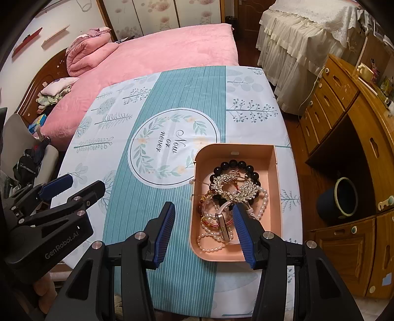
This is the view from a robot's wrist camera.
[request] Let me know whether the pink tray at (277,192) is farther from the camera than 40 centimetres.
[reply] No
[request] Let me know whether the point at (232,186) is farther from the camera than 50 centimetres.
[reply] No
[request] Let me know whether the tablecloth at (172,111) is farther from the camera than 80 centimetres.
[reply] No
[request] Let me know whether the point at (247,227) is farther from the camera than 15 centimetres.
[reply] No
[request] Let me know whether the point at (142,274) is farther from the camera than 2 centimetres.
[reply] Yes
